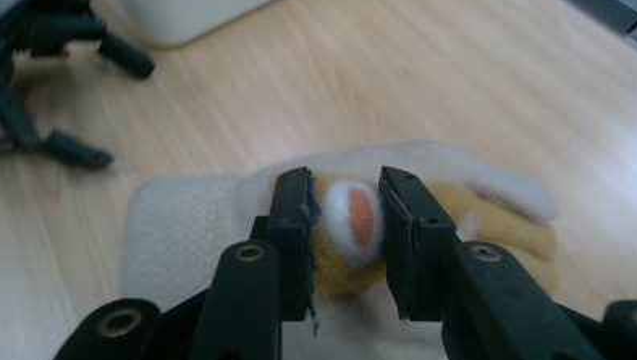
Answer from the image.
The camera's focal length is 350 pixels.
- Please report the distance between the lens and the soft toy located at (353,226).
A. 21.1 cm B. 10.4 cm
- B. 10.4 cm
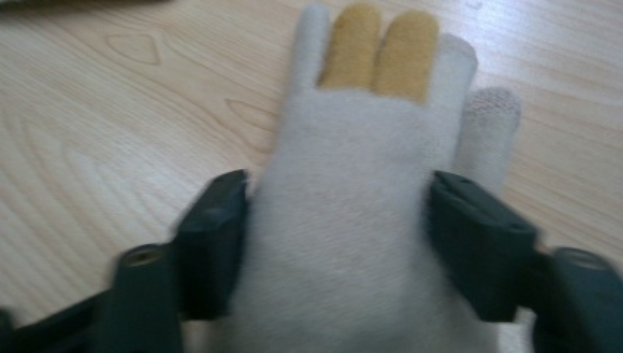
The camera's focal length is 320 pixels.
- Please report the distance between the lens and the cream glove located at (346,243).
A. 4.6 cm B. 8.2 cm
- B. 8.2 cm
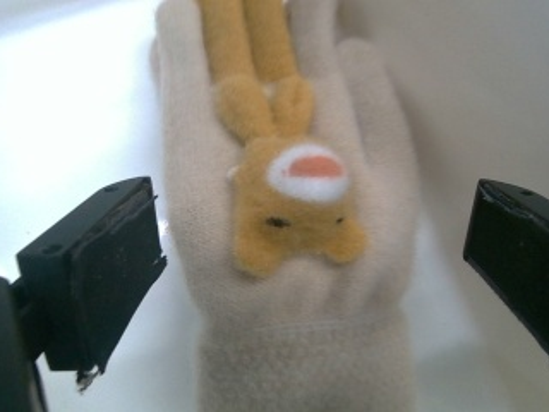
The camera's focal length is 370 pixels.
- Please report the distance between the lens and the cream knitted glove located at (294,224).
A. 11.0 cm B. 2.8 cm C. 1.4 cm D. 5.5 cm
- A. 11.0 cm
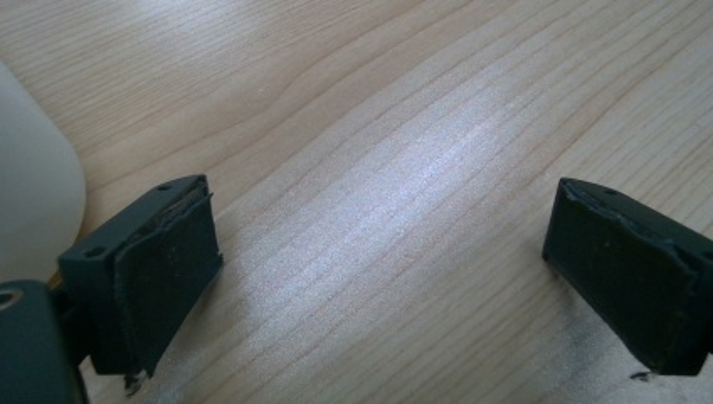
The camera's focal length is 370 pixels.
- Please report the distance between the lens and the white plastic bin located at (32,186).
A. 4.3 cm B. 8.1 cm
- B. 8.1 cm
